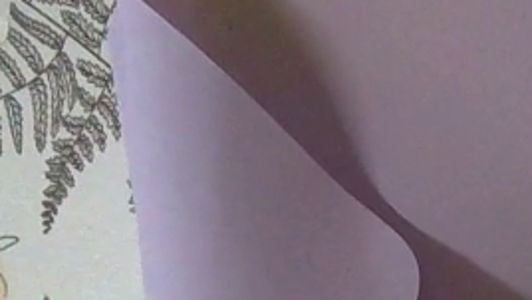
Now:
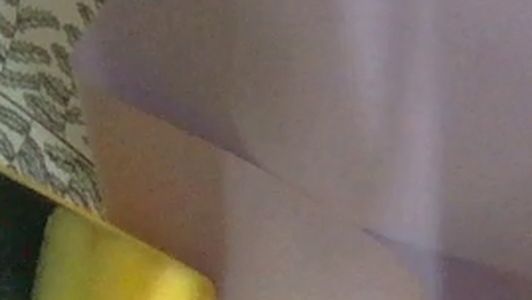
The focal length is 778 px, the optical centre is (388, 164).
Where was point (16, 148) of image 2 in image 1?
[46, 61]
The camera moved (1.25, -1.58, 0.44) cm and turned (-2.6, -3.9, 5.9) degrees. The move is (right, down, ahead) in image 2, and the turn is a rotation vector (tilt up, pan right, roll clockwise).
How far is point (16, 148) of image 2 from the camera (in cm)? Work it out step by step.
Match in image 1: (46, 61)
Lens distortion: small
With the camera's turn undone = (46, 61) rotated by (2.6, 3.9, -5.9) degrees = (95, 61)
Disparity in y = 61 - 148 = -87 px
Pixels from centre = 61 - 164 = -103 px
Depth = (focal length * move down - pixels from centre * move ahead) / disparity = (778 * (-1.58) - (-103) * 0.44) / (-87) = (-1229.24 - (-45.32)) / (-87) = -1183.92 / (-87) = 13.6 cm
